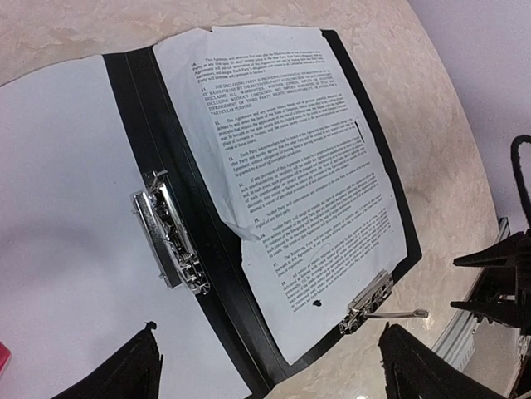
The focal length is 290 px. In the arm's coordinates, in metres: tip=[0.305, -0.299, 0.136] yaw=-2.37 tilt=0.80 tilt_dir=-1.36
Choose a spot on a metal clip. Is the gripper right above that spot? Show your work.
Metal clip: pixel (170, 241)
Going straight down, the gripper lands at: (189, 300)
Gap right in the image ≈ -0.015 m
Gap up in the image ≈ 0.042 m
Image right, in the arm's axes = (cos(yaw), sin(yaw)) = (cos(-2.37), sin(-2.37)) = (-0.717, -0.697)
Image up, in the arm's axes = (-sin(yaw), cos(yaw)) = (0.697, -0.717)
Move = gap right × image right + gap up × image up = -0.015 × (-0.717, -0.697) + 0.042 × (0.697, -0.717) = (0.040, -0.020) m
Target = tip + move = (0.305, -0.299) + (0.040, -0.020) = (0.345, -0.319) m
Length of the move = √(0.040² + (-0.020)²) = 0.045 m
Lined up (within 0.02 m)? 0.045 ≥ 0.02, so no
